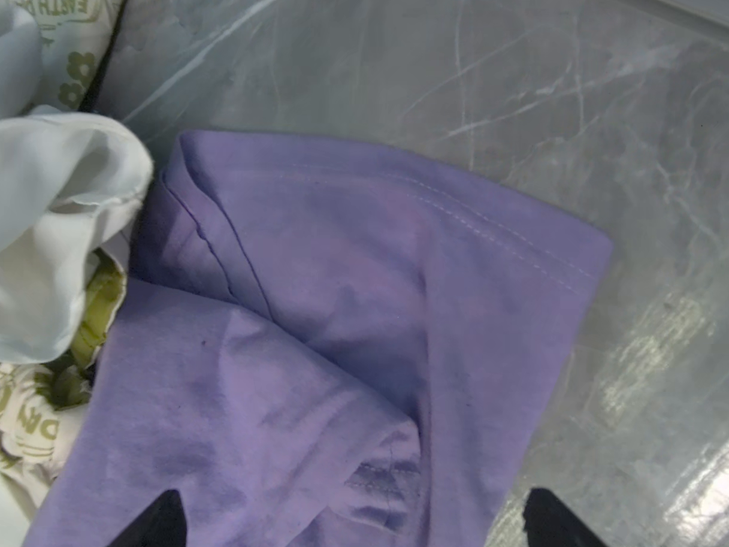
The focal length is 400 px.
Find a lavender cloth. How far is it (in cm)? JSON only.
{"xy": [342, 337], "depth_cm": 18.3}
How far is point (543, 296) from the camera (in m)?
0.151
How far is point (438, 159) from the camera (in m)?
0.167
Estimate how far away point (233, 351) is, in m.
0.180
